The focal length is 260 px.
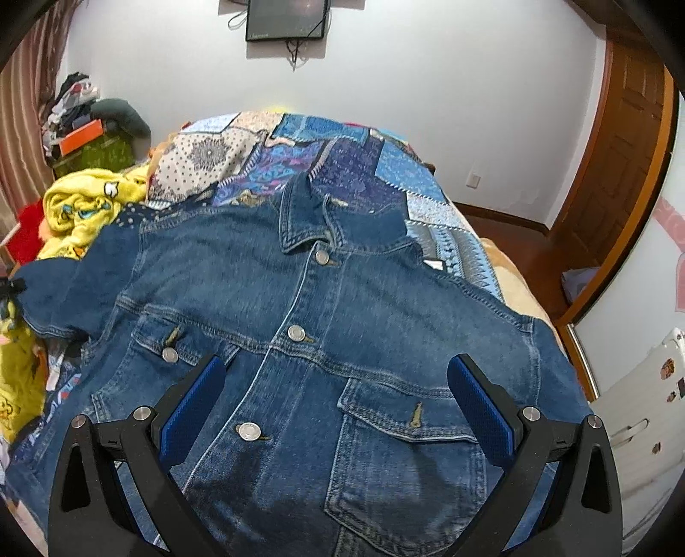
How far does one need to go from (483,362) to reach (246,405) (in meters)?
0.218

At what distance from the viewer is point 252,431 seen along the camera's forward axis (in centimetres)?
16.0

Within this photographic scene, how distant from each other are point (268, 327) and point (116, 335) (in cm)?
18.0

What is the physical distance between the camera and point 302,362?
0.214 metres

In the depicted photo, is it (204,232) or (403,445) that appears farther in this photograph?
(204,232)

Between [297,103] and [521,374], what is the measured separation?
1.472 m

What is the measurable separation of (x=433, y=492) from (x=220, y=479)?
139 mm

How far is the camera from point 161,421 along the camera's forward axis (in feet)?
0.196

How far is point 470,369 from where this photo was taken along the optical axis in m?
0.091

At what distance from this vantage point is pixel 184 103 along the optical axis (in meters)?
1.068

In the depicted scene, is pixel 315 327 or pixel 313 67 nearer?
pixel 315 327

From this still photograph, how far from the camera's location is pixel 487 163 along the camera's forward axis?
1375mm

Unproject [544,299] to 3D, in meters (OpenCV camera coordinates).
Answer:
(1.155, 0.088, 1.119)

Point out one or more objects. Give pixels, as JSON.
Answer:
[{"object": "small black flat screen", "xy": [285, 19]}, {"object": "yellow fuzzy blanket", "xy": [87, 205]}]

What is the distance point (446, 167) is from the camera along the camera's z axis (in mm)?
1427

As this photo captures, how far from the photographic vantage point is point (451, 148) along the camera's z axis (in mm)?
1336

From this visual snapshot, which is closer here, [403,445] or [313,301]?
[403,445]

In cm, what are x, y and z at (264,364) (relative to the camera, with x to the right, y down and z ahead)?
(-5.8, 6.7, 20.8)
